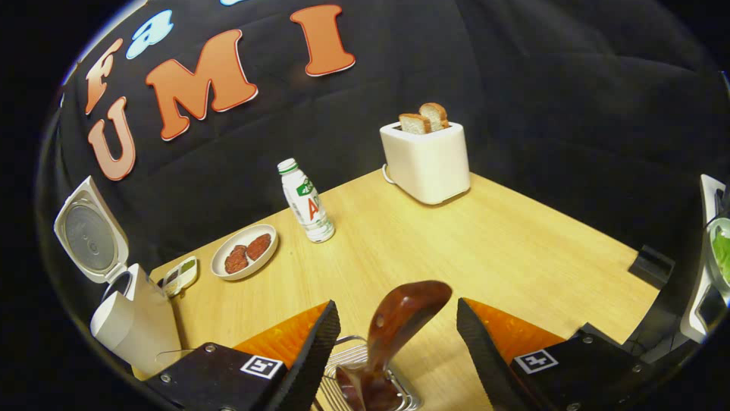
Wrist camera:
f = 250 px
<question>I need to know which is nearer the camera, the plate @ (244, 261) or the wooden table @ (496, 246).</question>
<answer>wooden table</answer>
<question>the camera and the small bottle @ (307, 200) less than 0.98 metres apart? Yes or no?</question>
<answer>yes</answer>
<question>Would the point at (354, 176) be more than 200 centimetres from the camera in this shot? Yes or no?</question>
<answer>no</answer>
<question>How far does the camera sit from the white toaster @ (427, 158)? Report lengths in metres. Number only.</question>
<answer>0.410</answer>
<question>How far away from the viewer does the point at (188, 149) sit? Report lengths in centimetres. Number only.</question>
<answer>60.6</answer>
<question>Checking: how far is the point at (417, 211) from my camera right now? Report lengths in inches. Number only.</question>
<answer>18.8</answer>
